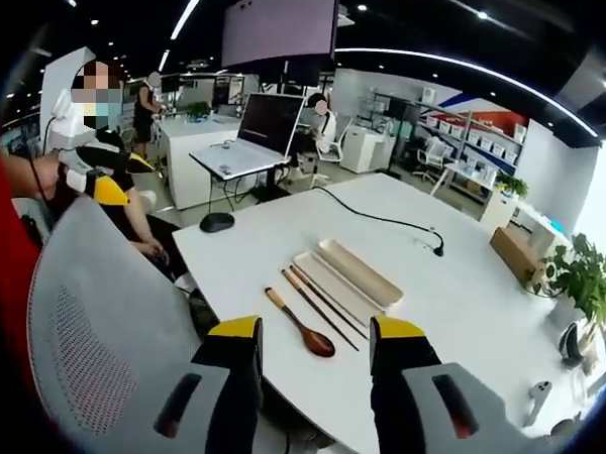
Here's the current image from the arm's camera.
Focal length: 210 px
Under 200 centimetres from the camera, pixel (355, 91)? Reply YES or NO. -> NO
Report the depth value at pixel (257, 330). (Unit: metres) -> Somewhere near 0.09 metres.
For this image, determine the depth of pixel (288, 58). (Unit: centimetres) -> Somewhere near 56 centimetres.
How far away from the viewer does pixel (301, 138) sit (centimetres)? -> Roughly 222 centimetres from the viewpoint.
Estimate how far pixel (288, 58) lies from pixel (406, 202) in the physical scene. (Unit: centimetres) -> Straight line: 80 centimetres.
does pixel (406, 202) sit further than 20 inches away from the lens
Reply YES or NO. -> YES
